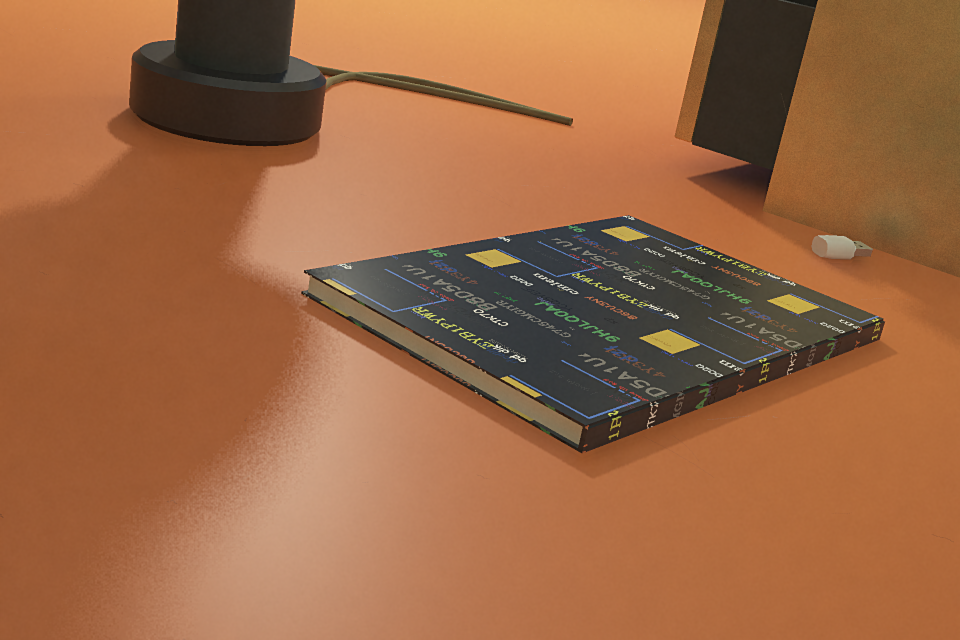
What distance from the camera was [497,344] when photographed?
17.37 inches

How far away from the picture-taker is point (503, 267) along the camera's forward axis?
0.520 meters

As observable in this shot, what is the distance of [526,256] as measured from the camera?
53.9 centimetres

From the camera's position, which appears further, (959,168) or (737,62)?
(737,62)

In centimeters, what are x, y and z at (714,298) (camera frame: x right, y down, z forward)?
(10.1, -0.9, 52.9)

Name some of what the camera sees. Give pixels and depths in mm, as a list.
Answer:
- book (593, 323): 477 mm

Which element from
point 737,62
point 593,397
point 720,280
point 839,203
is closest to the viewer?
point 593,397

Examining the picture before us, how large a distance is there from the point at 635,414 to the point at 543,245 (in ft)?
0.532

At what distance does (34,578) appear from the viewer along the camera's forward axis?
0.948 ft

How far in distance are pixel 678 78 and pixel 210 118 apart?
0.572 metres

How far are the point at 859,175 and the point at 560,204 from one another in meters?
0.169

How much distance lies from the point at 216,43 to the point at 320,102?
67mm

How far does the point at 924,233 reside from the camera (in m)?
0.666

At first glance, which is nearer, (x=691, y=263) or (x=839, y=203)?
(x=691, y=263)

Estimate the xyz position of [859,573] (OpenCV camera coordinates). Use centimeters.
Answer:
(10.9, 7.3, 35.4)

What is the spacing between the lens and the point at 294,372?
1.361ft

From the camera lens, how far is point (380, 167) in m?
0.669

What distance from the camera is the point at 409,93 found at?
2.818ft
